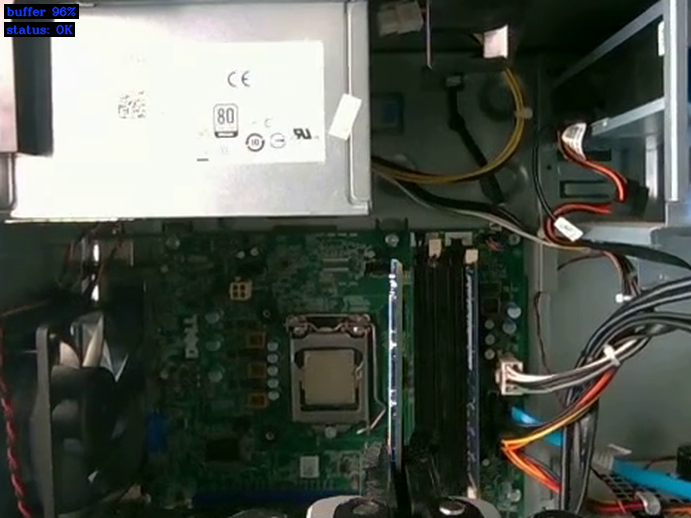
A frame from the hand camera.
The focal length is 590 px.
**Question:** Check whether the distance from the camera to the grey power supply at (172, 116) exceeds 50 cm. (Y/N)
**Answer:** N

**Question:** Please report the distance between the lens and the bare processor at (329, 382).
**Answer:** The distance from the camera to the bare processor at (329, 382) is 35.3 cm.

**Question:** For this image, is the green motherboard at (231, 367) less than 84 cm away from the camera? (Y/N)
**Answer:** Y

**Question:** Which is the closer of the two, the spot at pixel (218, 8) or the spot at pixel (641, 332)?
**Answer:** Between the spot at pixel (218, 8) and the spot at pixel (641, 332), the one closer to the camera is the spot at pixel (218, 8).

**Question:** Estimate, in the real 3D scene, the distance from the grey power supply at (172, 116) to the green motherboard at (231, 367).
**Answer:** The grey power supply at (172, 116) and the green motherboard at (231, 367) sit about 19.1 cm from each other.

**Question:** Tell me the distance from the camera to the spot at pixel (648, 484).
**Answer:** The spot at pixel (648, 484) is at a depth of 31.6 cm.

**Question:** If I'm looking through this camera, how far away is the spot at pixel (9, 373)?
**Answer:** Seen from the camera, the spot at pixel (9, 373) lies at a depth of 21.6 cm.

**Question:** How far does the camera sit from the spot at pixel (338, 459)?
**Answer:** The depth of the spot at pixel (338, 459) is 36.1 cm.

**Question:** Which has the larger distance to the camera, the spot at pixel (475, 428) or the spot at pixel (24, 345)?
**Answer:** Of the spot at pixel (475, 428) and the spot at pixel (24, 345), the more distant from the viewpoint is the spot at pixel (475, 428).

